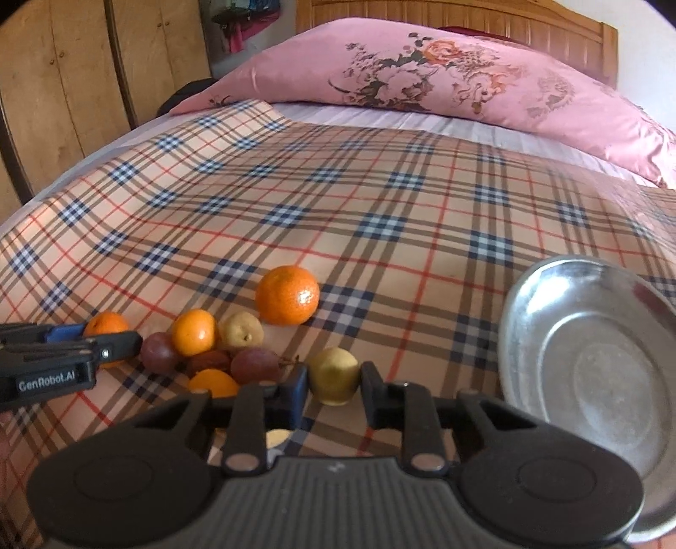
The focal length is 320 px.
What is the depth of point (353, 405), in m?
0.17
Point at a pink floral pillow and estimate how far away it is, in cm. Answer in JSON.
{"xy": [346, 61], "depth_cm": 59.0}
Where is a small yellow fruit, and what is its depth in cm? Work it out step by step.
Position in the image: (334, 368)
Edges: (331, 348), (338, 405)
Size in the image = √((338 - 331)² + (405 - 348)²) = 57 px
True size ≈ 2.5 cm
Depth = focal length × true size / size in the image = 320 × 2.5 / 57 = 14.0 cm
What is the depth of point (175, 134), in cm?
43.7
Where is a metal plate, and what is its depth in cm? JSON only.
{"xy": [587, 340], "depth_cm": 17.4}
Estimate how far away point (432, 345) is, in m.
0.19
